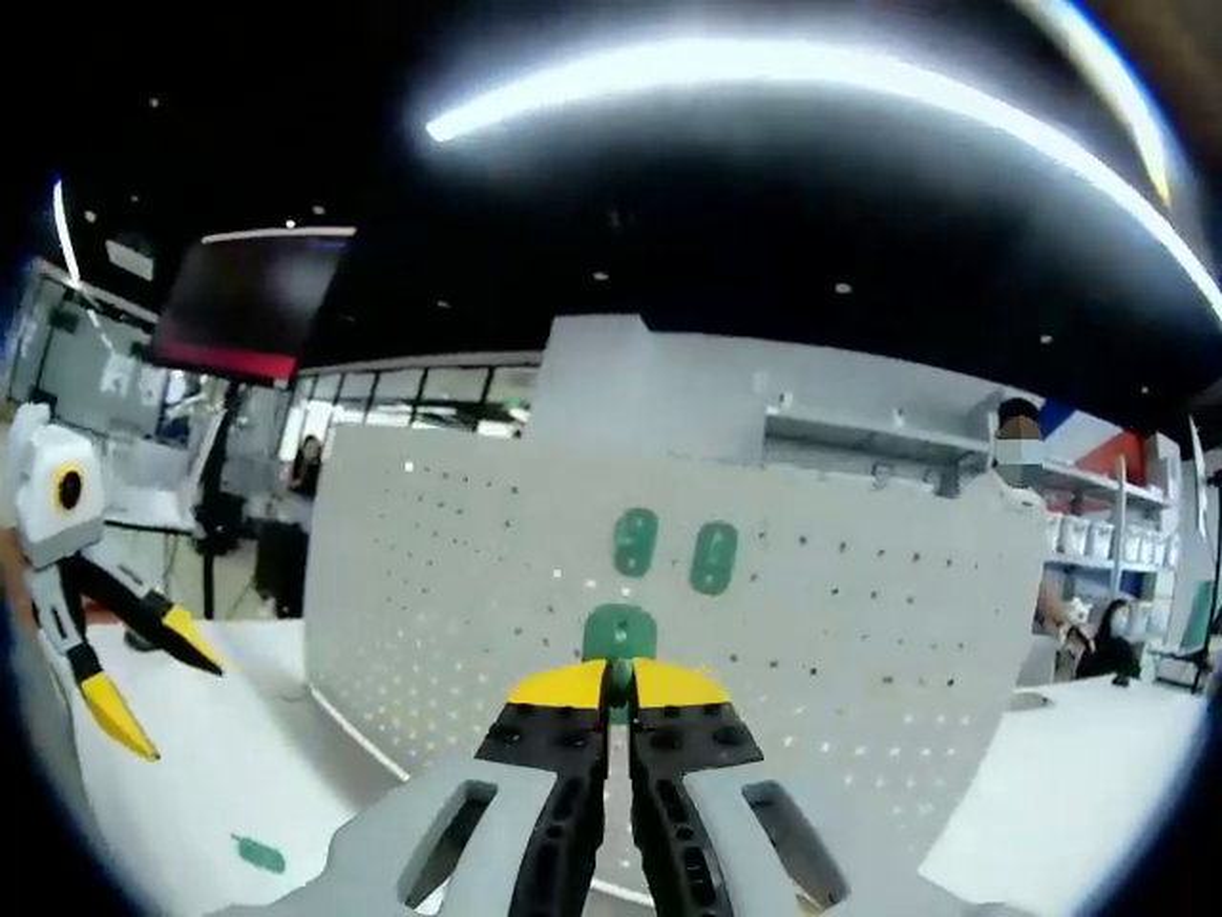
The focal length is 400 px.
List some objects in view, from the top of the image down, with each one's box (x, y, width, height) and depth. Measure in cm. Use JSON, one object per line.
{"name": "white shelf", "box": [766, 409, 223, 59], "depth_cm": 196.6}
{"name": "white pegboard", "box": [306, 426, 738, 445], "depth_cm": 19.4}

